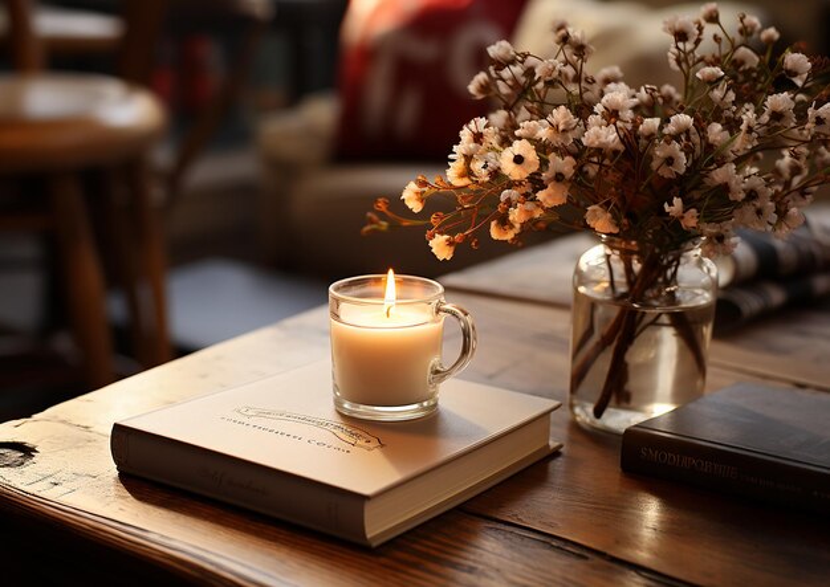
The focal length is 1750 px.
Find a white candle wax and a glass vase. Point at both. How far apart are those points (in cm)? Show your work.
White candle wax: at (385, 354), depth ≈ 116.9 cm
Glass vase: at (639, 331), depth ≈ 123.3 cm
Difference across the image ≈ 17.9 cm
Depth difference = 123.3 - 116.9 = 6.4 cm
Distance = √(difference across the image² + depth difference²) = √(17.9² + 6.4²) = 19.0 cm
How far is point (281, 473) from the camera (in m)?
1.083
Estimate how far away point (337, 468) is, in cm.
108.4
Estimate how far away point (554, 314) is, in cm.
162.3
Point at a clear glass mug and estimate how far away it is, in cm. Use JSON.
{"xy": [391, 346], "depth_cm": 116.8}
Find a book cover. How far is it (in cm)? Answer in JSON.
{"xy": [337, 453], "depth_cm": 110.7}
